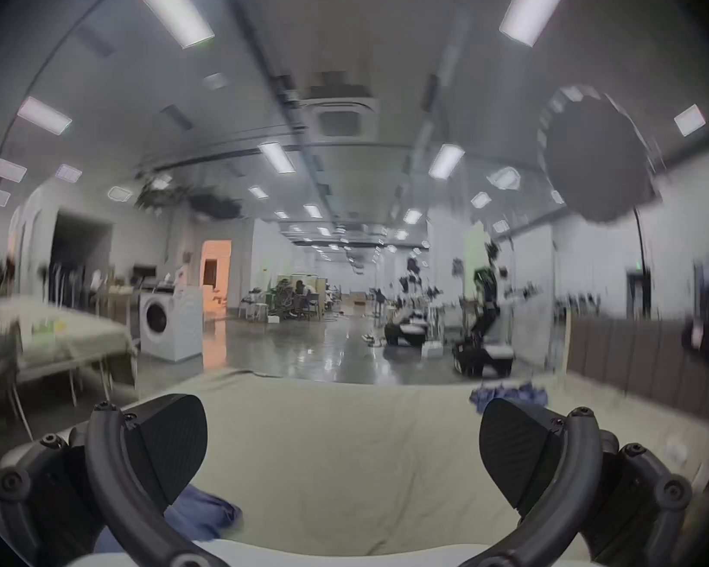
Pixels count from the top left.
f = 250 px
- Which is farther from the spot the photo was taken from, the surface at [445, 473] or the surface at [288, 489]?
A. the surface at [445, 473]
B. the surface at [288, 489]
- A. the surface at [445, 473]
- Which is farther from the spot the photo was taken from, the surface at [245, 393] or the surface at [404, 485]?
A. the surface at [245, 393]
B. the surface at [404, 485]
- A. the surface at [245, 393]
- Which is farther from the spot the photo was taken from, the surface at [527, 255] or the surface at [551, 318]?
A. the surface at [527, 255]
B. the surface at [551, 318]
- A. the surface at [527, 255]
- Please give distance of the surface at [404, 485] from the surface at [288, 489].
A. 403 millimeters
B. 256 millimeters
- B. 256 millimeters
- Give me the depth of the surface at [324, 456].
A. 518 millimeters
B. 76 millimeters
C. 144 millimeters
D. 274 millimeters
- A. 518 millimeters
